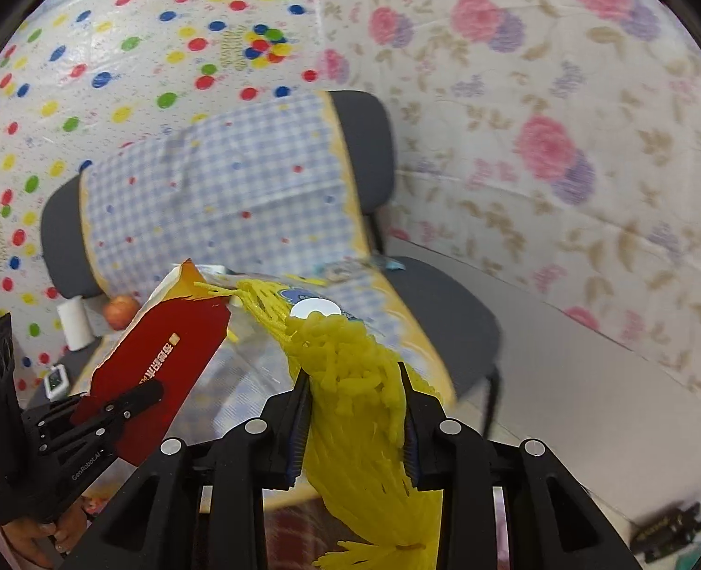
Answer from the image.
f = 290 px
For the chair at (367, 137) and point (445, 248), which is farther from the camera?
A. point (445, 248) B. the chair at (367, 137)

A

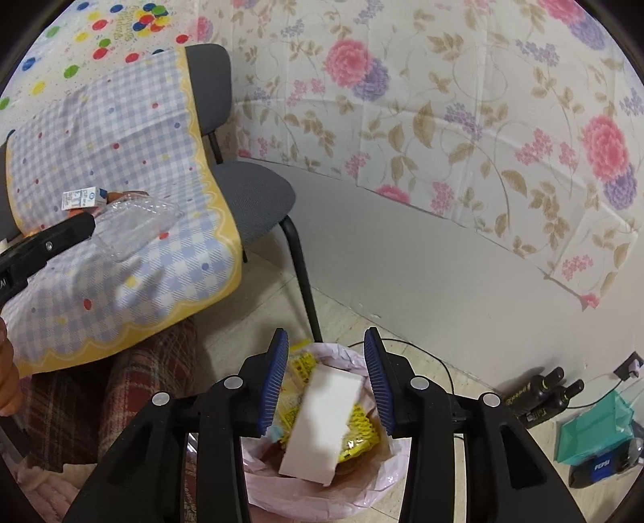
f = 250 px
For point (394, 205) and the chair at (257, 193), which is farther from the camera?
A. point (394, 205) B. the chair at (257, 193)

A

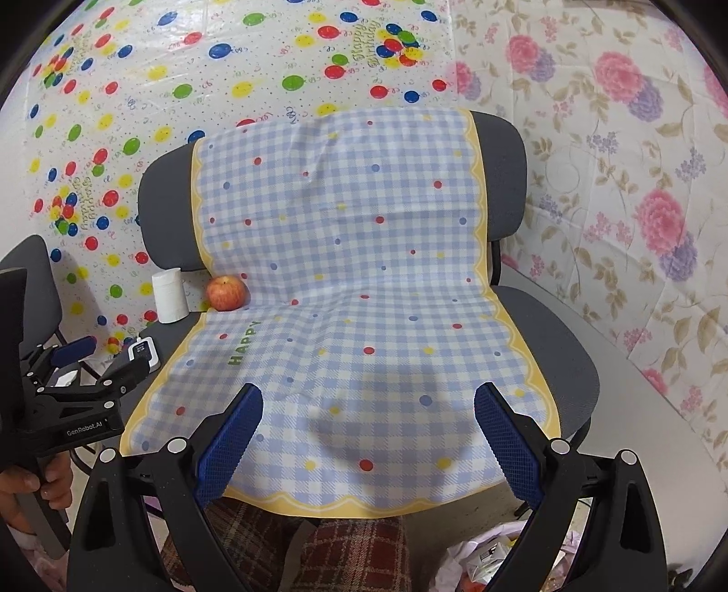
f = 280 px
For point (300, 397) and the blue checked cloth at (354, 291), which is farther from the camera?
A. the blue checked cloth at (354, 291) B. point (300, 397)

A

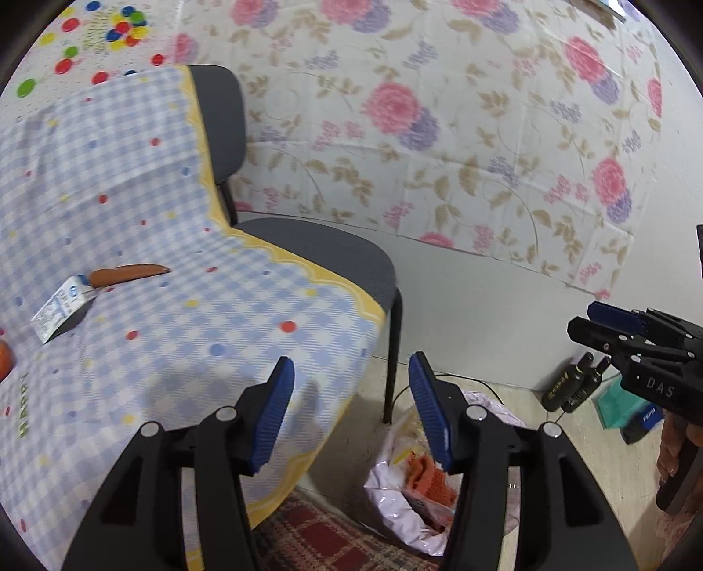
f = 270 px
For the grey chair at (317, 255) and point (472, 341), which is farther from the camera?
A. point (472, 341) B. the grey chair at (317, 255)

A

